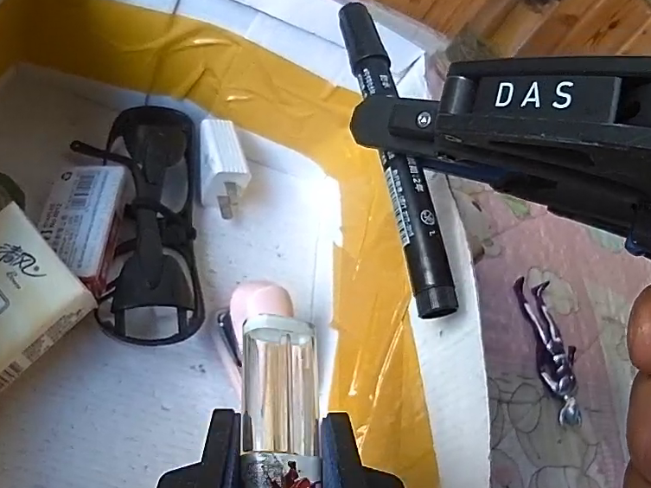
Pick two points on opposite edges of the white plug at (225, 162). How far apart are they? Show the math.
Actual size ~ 5.8 cm
Endpoints: (225, 120), (226, 219)
Apparent size = sqrt((226 - 225)**2 + (219 - 120)**2) = 99 px
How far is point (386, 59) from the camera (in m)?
0.191
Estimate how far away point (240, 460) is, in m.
0.112
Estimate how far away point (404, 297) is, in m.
0.211
